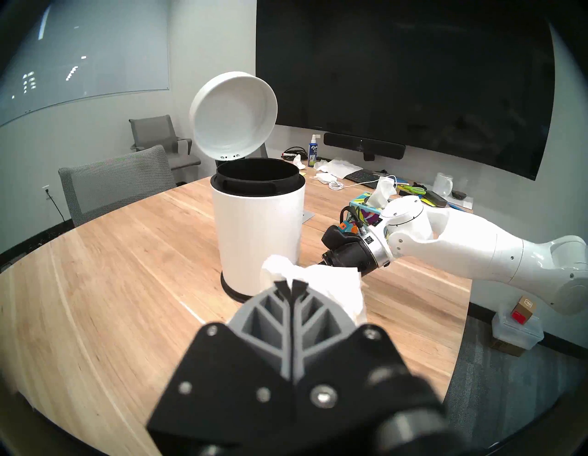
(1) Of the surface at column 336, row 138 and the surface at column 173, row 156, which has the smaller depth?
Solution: The surface at column 336, row 138.
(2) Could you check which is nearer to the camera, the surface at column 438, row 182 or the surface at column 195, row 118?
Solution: The surface at column 195, row 118.
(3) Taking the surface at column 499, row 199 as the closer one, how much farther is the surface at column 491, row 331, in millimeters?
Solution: 196 mm.
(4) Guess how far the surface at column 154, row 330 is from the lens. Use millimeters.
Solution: 372 mm.
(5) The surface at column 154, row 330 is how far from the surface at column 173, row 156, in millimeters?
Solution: 2356 mm.
